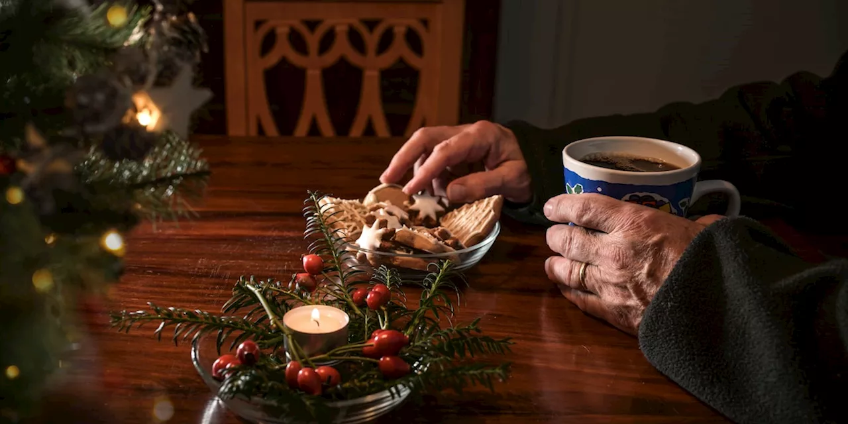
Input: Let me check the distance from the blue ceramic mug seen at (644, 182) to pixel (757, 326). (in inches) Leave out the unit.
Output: 5.7
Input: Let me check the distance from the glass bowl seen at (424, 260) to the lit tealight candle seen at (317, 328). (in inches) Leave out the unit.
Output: 6.1
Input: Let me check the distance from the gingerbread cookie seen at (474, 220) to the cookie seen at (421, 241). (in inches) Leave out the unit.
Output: 3.4
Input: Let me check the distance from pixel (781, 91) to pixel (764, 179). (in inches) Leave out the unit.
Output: 3.6
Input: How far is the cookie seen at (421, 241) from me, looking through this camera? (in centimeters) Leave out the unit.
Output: 85.0
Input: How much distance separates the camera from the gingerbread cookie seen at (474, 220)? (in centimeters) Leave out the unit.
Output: 92.6
